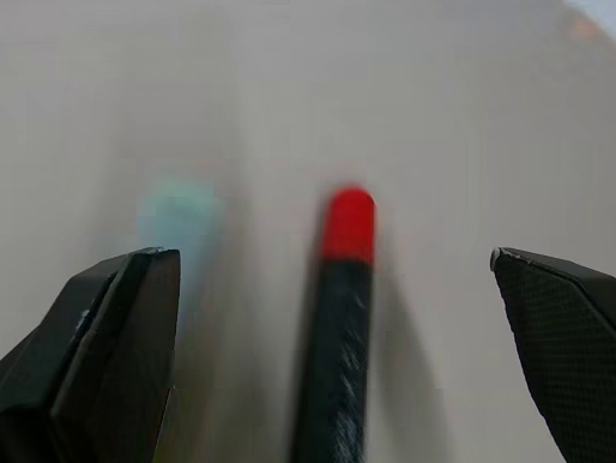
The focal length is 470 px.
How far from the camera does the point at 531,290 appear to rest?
0.293 ft

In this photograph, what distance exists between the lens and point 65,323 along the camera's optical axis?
0.205 ft

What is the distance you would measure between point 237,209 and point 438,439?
0.090m

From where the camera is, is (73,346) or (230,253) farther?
(230,253)

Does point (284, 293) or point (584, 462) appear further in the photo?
point (284, 293)

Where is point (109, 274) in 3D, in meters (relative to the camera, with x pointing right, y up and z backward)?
(-0.031, -0.007, -0.073)

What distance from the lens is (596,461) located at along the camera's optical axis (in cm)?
7.2

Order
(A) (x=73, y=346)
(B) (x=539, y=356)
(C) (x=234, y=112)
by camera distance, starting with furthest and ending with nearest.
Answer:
(C) (x=234, y=112), (B) (x=539, y=356), (A) (x=73, y=346)

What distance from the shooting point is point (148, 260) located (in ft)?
0.258

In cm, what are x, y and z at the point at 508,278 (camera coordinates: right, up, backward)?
(4.1, -1.0, -9.8)

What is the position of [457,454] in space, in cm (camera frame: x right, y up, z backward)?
(3.8, -5.6, -12.3)

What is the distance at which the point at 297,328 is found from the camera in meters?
0.139

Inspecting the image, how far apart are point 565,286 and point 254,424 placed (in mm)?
81

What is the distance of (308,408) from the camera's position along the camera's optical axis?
12.3 cm

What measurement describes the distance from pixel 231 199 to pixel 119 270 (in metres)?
0.086

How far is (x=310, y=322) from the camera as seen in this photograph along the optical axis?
0.460 feet

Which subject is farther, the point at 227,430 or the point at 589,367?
the point at 227,430

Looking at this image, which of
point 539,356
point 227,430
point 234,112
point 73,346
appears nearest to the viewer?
point 73,346

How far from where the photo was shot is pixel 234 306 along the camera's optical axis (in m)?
0.139

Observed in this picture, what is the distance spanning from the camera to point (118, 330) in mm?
65

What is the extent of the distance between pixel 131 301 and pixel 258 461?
0.222 ft

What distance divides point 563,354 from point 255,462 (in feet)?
0.249
